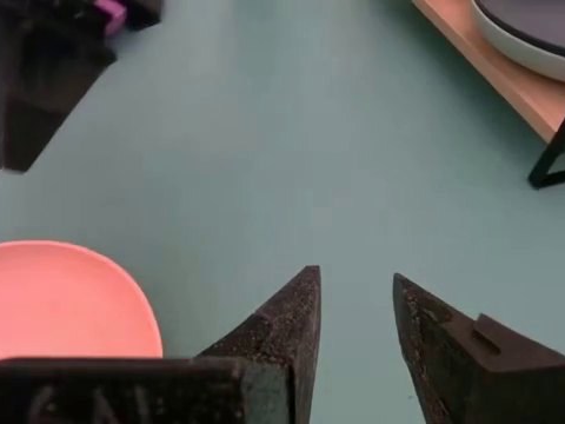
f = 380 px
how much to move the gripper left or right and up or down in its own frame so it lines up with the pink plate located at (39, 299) left: 17.5 cm / down: 7.0 cm
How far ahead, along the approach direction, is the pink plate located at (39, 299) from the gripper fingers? about 9.6 cm
